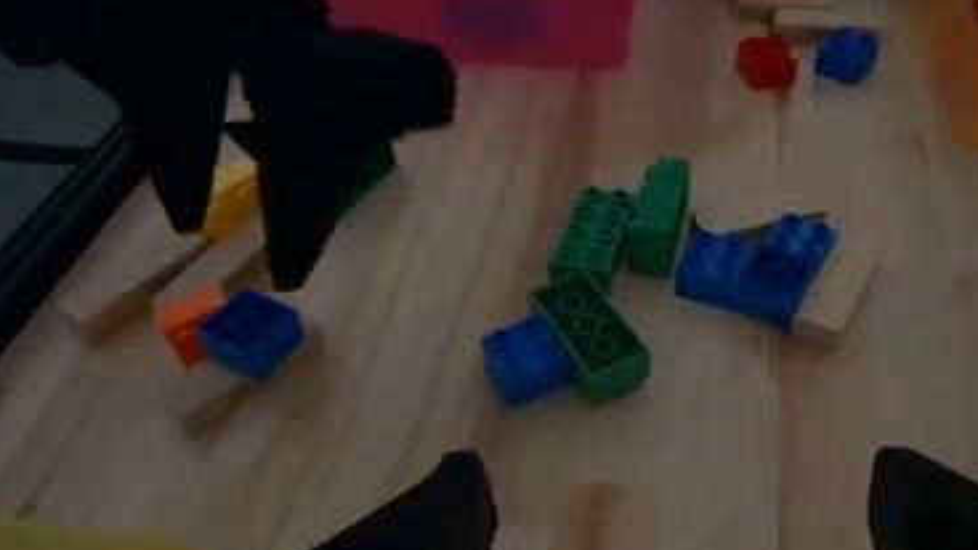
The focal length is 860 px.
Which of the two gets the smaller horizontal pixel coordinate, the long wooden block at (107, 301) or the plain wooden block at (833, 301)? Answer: the long wooden block
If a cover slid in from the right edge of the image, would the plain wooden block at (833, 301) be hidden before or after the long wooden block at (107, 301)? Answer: before
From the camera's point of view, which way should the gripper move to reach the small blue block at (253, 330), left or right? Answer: left
